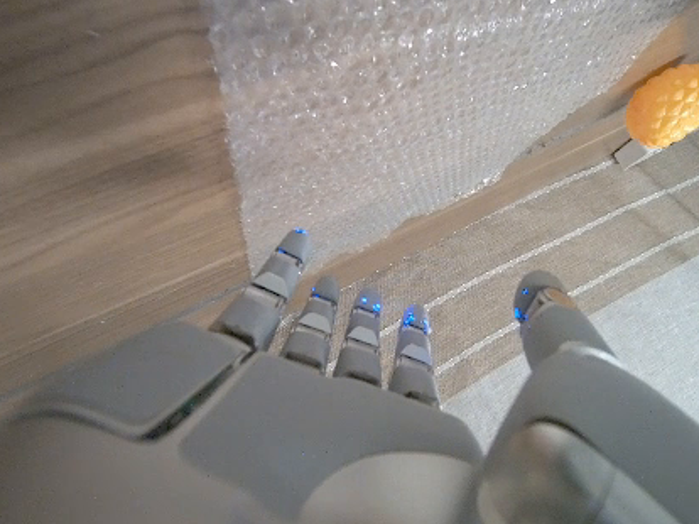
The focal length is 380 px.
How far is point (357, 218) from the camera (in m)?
0.399
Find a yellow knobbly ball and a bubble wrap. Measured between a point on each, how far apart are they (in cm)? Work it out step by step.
Yellow knobbly ball: at (677, 98), depth ≈ 46.3 cm
Bubble wrap: at (399, 75), depth ≈ 22.0 cm
Difference across the image ≈ 36.2 cm
Depth difference = 46.3 − 22.0 = 24.3 cm
Total distance = √(difference across the image² + depth difference²) = √(36.2² + 24.3²) = 43.6 cm
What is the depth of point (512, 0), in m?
0.213
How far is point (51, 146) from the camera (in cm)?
15.3
